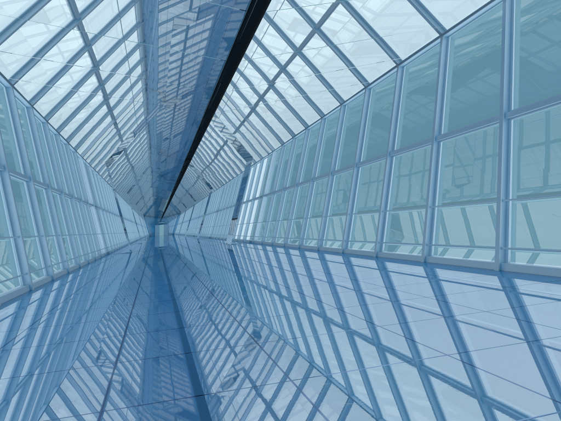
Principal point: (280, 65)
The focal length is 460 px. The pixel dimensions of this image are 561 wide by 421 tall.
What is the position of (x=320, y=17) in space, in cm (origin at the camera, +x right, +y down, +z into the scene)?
(60, -73, 702)

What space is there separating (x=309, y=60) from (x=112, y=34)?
3728mm

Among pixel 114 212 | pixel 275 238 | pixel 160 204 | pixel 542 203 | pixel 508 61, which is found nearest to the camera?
pixel 508 61

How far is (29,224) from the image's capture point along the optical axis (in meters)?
19.9

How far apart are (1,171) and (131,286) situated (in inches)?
139

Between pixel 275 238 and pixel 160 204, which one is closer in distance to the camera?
pixel 275 238

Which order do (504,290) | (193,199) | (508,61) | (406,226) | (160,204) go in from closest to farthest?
(504,290), (508,61), (406,226), (160,204), (193,199)

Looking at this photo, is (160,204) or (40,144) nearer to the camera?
(40,144)

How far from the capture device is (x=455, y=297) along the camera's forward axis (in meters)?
4.74

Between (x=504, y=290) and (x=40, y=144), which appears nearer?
(x=504, y=290)

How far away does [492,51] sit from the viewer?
48456mm

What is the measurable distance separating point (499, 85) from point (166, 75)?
44850 mm

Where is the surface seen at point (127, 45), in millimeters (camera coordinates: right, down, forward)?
(-2603, -351, 7886)

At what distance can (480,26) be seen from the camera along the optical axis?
49.4m

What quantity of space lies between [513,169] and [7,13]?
45.6 m

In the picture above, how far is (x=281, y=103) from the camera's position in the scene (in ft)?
42.0

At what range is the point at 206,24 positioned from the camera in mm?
6740

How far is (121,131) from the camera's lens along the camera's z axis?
49.3 feet

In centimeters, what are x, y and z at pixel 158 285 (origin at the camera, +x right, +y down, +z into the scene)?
(-205, 367, 777)

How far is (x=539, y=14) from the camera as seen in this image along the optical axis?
5115 centimetres

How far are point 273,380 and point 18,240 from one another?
25.7 feet

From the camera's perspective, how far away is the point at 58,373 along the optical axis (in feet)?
10.2

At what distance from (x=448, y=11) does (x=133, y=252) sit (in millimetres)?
18820
